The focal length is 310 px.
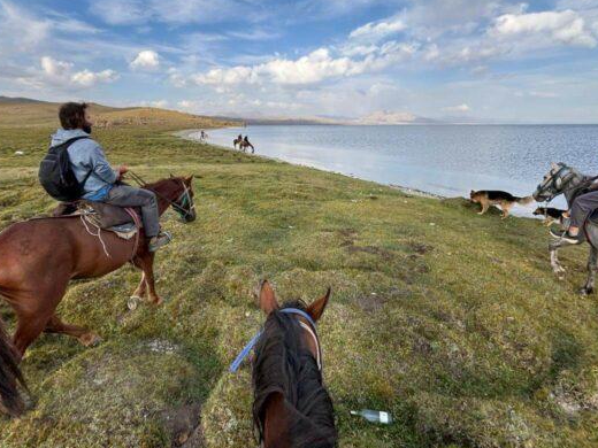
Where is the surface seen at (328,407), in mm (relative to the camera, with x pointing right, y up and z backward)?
(196, -1240, -2136)

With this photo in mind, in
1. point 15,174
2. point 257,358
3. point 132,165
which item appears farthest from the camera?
point 132,165

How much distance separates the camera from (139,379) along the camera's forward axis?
4.83 metres

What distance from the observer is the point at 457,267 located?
9157 millimetres

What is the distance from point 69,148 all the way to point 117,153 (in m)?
36.4

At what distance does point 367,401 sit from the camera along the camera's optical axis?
4.77 m

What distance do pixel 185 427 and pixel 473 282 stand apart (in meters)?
7.46

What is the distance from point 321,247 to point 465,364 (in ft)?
17.9

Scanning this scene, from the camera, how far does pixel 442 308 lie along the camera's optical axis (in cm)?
713

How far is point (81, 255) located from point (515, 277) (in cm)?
1045

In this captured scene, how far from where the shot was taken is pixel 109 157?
3116 centimetres

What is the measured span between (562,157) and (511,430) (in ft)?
188

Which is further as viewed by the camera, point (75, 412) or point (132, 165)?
point (132, 165)

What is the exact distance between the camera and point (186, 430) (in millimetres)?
4215

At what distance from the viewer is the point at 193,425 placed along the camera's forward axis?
430 centimetres

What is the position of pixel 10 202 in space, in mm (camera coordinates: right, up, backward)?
(-13103, 970, -13832)

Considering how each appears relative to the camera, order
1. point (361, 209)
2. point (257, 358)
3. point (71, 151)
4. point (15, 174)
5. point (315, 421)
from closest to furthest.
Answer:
point (315, 421), point (257, 358), point (71, 151), point (361, 209), point (15, 174)

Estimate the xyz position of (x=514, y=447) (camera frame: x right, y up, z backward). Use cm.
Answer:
(277, -288, -413)

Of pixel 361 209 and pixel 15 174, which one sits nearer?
pixel 361 209

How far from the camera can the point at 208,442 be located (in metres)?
4.01

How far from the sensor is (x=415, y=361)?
556 centimetres

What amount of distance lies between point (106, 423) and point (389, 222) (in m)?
11.6

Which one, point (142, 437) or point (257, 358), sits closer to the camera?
point (257, 358)
